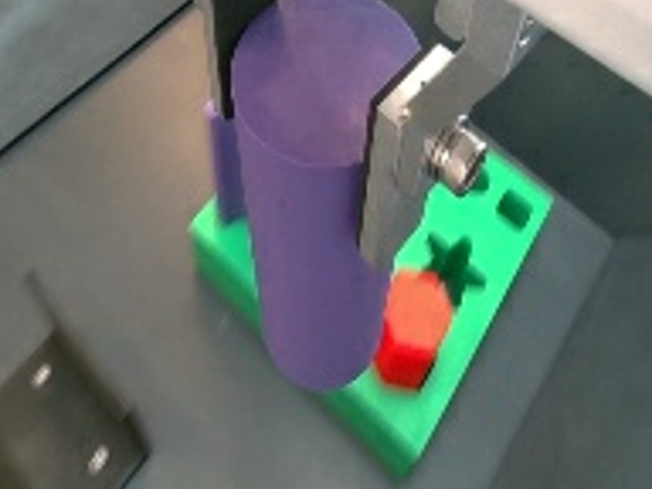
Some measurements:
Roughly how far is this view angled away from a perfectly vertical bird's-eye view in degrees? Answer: 34
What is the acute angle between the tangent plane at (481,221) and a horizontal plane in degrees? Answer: 0
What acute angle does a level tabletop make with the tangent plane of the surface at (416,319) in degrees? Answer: 2
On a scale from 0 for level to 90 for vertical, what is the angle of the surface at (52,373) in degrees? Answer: 2
